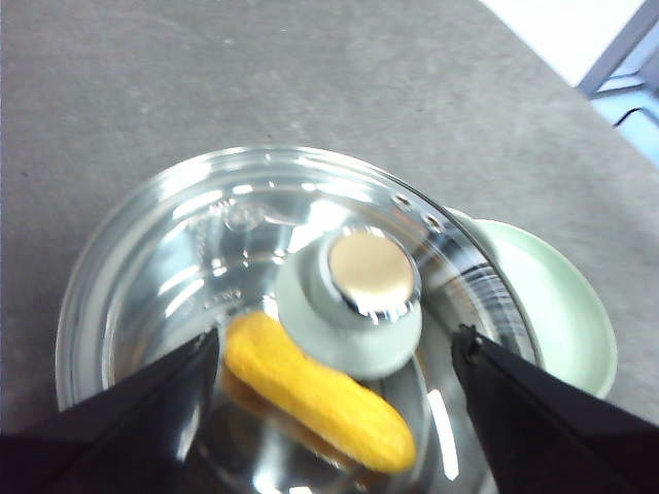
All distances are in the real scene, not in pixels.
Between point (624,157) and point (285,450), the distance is 0.708 m.
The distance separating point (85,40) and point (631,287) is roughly 0.684 m.
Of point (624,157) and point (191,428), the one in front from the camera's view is point (191,428).
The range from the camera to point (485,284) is 0.295 m.
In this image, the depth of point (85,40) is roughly 0.514 m.
